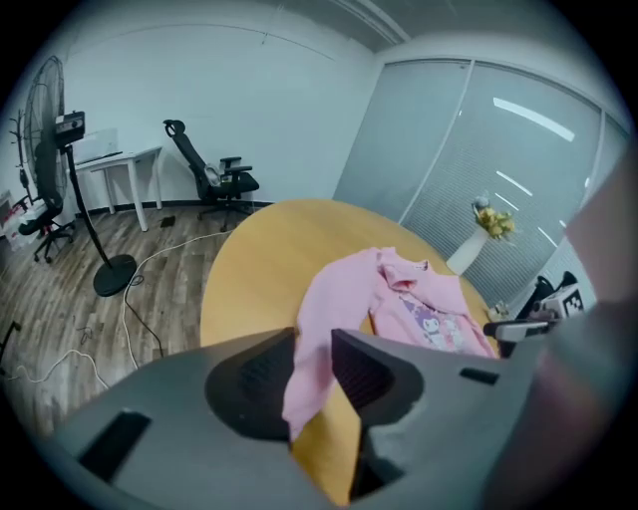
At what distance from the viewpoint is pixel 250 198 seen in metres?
1.83

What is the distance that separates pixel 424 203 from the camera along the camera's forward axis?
42.12 inches

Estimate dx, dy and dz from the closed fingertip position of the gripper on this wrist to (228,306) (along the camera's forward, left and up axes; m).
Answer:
(0.063, 0.121, -0.014)

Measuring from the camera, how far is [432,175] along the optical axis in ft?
3.19

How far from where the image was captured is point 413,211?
45.84 inches

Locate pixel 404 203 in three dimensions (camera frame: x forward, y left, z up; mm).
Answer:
(1229, -810, 471)

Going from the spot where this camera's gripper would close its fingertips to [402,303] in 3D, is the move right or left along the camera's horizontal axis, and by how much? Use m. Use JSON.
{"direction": "right", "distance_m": 0.168}

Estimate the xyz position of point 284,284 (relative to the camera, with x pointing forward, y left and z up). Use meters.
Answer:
(0.232, 0.050, -0.047)

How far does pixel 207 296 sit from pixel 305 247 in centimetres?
20.8

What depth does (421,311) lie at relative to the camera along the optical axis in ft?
0.91

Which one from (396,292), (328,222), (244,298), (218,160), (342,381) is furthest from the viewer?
(218,160)

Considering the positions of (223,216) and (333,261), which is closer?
(333,261)

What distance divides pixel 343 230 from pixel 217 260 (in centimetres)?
35.0

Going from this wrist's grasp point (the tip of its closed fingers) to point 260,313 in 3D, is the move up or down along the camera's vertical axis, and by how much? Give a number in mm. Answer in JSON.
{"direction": "down", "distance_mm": 23}

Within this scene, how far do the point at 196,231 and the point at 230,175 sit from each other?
0.67 meters

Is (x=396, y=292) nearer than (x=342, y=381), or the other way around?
(x=342, y=381)

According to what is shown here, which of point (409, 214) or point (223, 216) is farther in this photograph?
point (223, 216)

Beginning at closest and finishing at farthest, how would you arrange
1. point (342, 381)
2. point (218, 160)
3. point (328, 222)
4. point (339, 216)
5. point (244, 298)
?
1. point (342, 381)
2. point (244, 298)
3. point (328, 222)
4. point (339, 216)
5. point (218, 160)

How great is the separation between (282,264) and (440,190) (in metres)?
1.35

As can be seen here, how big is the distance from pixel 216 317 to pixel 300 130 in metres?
2.00

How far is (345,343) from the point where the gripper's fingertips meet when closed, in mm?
22

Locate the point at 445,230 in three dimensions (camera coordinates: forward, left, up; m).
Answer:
(0.948, -0.999, 0.188)

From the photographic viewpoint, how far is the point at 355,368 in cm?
7.9

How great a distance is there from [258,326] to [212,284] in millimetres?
91

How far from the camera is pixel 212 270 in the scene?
20.4 centimetres

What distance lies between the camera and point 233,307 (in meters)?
0.17

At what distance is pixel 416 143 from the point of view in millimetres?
1019
